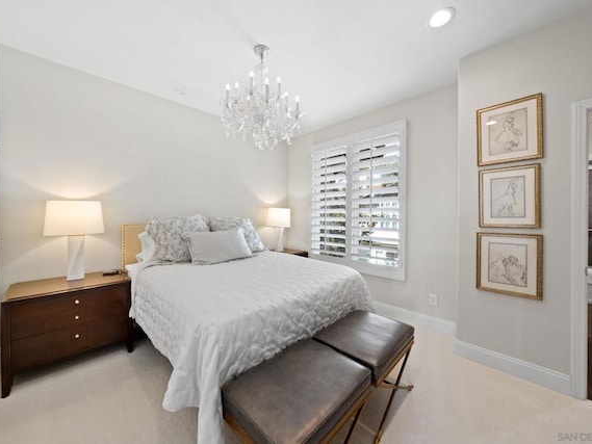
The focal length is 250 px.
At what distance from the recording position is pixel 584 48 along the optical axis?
5.51 feet

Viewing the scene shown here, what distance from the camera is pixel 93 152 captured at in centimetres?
260

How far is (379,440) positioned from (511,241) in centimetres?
178

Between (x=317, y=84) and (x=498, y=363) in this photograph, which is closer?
(x=498, y=363)

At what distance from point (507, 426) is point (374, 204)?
7.59ft

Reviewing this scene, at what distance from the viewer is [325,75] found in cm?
252

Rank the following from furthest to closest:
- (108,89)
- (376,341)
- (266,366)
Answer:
(108,89)
(376,341)
(266,366)

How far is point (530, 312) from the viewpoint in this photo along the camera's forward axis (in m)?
1.91

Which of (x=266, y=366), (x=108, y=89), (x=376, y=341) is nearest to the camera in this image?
(x=266, y=366)

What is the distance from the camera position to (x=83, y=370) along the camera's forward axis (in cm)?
209

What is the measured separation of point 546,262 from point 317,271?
1751 mm

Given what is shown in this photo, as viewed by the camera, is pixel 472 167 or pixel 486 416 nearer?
pixel 486 416

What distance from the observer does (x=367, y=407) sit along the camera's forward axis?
1.68 metres

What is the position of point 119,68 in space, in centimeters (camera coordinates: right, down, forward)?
(-171, -149, 248)

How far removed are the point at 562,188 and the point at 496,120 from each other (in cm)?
72

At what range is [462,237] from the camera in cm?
225

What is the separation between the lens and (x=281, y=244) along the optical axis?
3.96m

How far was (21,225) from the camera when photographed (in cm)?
226

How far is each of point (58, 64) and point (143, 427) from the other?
315cm

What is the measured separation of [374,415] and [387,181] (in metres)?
2.42

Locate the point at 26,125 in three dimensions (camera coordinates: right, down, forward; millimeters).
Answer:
(-2366, -854, 2273)

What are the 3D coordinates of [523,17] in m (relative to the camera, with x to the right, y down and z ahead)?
(1.64, -1.47, 1.75)
